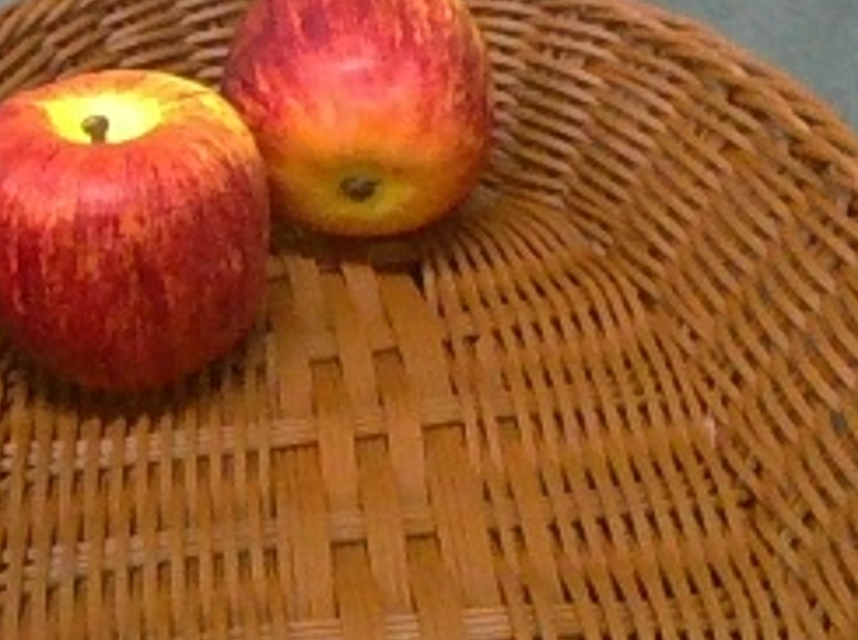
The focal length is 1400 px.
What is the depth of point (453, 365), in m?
0.338
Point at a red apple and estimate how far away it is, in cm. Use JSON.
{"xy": [110, 201], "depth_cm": 28.7}
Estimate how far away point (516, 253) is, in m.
0.378
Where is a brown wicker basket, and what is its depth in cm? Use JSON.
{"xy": [509, 627], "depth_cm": 26.7}
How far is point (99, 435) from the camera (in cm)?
31.4
